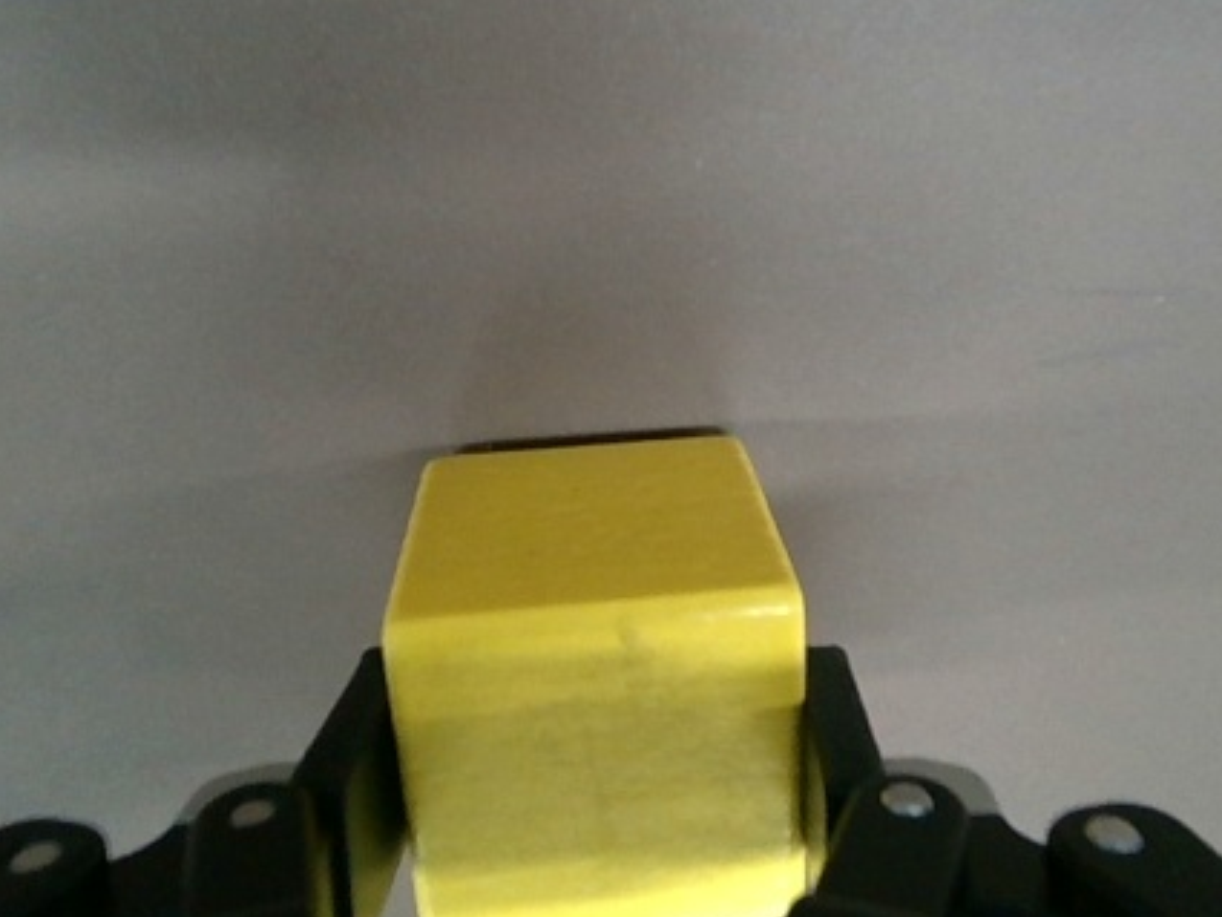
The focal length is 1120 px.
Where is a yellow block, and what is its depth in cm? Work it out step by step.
Position in the image: (593, 619)
Endpoints: (394, 712), (803, 668)
Apparent size = √((803 - 394)² + (712 - 668)²) = 411 px
Real size ≈ 4.6 cm
Depth = focal length × real size / apparent size = 1120 × 4.6 / 411 = 12.5 cm
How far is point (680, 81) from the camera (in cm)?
17.0
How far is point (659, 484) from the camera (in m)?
0.156
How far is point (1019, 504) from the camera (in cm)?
20.2
